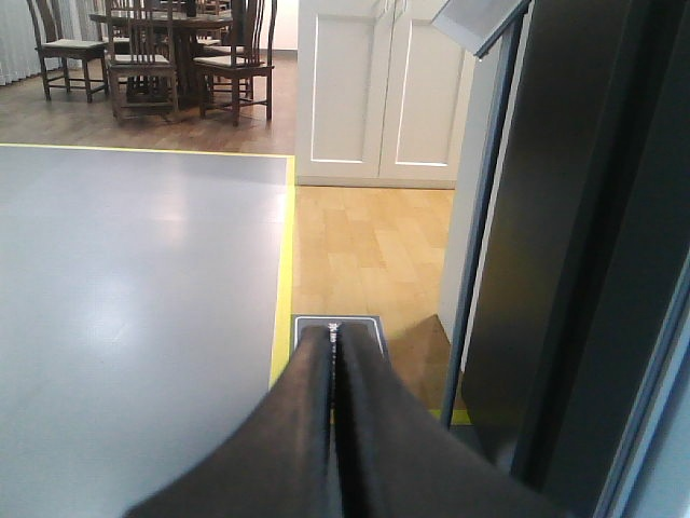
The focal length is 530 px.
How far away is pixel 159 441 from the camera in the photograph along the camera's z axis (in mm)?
1332

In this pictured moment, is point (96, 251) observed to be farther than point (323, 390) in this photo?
Yes

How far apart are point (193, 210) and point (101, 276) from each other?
2.270ft

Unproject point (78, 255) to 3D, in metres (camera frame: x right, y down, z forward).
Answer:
(-1.040, 0.075, 2.198)

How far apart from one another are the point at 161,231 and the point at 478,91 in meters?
1.543

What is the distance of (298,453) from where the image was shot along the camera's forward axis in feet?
0.225

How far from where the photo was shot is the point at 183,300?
1.915 metres

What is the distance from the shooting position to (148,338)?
1709 millimetres

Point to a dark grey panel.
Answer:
(582, 271)

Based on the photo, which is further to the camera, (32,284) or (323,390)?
(32,284)

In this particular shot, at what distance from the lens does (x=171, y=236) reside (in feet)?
7.829

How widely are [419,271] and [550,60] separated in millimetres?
1281

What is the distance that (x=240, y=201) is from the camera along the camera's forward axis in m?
2.782

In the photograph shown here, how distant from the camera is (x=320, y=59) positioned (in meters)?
2.840

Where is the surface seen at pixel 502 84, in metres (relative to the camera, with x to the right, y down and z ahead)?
(0.249, -0.220, 0.765)

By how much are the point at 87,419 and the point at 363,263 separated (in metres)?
1.181

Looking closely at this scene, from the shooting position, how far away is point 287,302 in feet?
6.246

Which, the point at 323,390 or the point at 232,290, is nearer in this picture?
the point at 323,390
